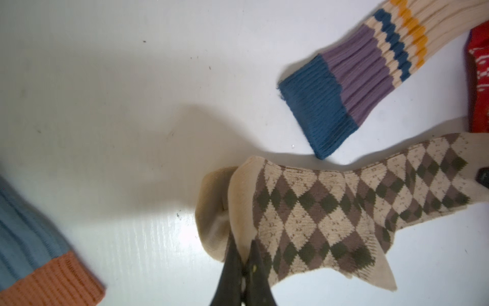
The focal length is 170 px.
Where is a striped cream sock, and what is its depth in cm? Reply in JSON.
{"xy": [357, 79], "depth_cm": 14.6}
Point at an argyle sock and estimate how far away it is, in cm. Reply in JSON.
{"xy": [330, 212], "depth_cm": 15.1}
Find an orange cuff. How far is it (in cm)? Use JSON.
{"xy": [64, 282], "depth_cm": 10.9}
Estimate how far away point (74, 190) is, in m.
0.110
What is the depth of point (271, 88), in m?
0.135
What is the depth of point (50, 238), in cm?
10.6
